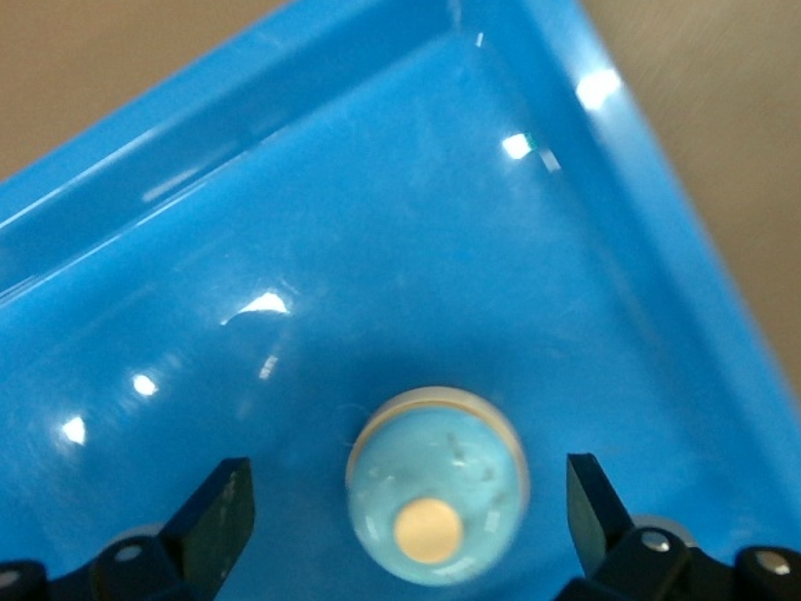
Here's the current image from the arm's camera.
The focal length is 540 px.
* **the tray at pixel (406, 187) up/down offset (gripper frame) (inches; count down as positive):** -3.4
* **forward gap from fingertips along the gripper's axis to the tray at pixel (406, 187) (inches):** 1.8
